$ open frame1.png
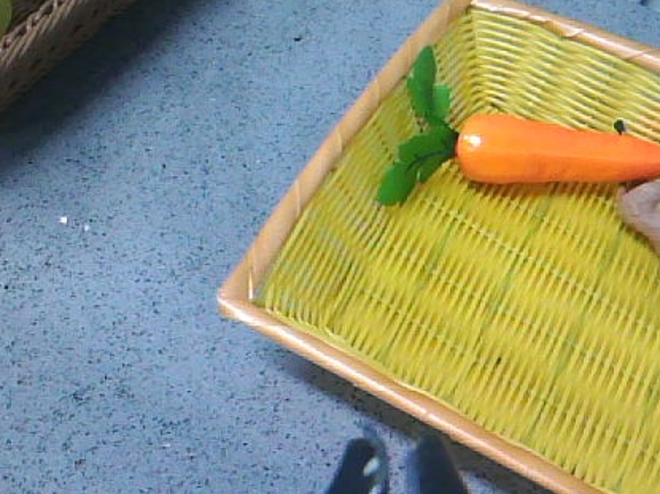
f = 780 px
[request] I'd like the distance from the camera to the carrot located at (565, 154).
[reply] approx. 450 mm
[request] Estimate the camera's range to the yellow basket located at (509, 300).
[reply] approx. 431 mm
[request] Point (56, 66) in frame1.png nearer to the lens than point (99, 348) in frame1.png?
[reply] no
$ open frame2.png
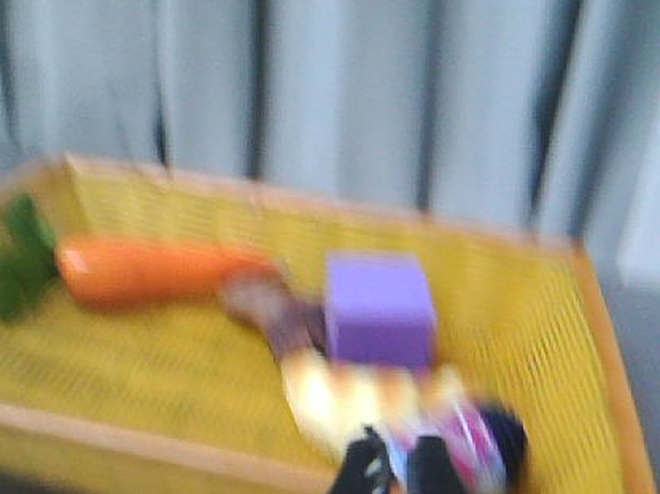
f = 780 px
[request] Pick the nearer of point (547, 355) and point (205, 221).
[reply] point (547, 355)
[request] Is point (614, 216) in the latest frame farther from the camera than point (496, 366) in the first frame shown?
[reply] yes
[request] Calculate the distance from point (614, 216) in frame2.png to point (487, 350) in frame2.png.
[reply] approx. 239 mm
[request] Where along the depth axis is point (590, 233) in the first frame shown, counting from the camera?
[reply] approx. 459 mm
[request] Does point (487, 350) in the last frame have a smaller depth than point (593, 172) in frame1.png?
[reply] no
